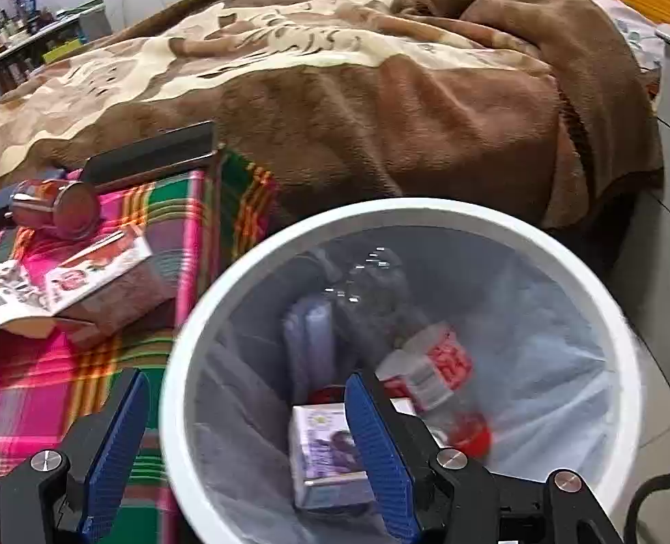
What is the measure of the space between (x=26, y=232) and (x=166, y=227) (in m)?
0.180

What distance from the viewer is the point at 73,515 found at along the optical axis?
56 millimetres

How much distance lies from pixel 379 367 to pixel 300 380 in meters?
0.063

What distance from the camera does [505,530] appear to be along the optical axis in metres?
0.070

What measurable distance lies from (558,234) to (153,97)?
736 mm

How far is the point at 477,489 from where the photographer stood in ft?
0.236

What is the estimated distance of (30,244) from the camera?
0.318 meters

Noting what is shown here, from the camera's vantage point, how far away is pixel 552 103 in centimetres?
55.6

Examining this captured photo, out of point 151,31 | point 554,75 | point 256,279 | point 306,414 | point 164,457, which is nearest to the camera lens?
point 164,457

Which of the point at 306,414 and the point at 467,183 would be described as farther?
the point at 467,183

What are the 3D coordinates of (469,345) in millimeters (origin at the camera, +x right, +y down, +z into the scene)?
(98, 51, 288)

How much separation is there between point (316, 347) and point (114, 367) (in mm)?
129

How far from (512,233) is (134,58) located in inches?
47.06

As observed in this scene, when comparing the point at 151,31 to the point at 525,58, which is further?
the point at 151,31

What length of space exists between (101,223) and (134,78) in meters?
0.719

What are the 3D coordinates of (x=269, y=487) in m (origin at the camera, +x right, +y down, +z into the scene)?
(-0.034, 0.128, 0.226)

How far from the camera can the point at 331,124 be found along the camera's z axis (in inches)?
22.04

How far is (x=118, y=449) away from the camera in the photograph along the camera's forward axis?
8.0 cm

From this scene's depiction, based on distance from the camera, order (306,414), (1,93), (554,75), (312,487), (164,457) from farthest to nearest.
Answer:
(1,93), (554,75), (306,414), (312,487), (164,457)

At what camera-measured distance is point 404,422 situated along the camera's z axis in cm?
9.4

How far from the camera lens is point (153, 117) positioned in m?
0.542

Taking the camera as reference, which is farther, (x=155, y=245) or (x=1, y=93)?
(x=1, y=93)

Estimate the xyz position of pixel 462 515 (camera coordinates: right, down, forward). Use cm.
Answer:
(2.6, 4.3, 6.5)
